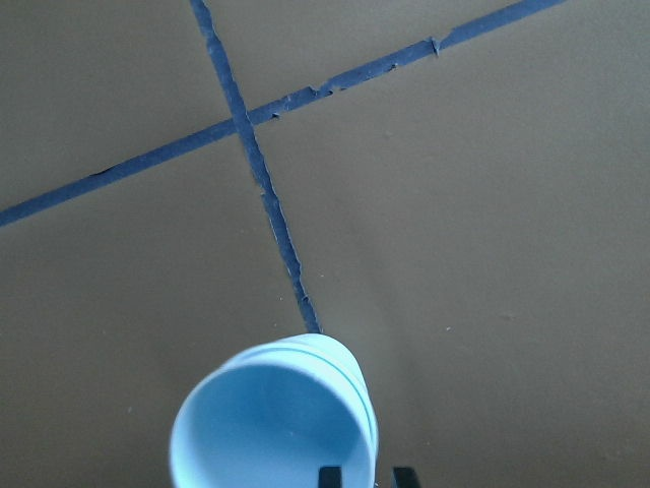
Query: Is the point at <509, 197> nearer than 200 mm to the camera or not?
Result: No
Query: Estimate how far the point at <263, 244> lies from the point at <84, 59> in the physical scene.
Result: About 171 mm
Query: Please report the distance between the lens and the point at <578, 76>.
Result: About 272 mm
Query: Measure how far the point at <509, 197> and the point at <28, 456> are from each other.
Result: About 341 mm
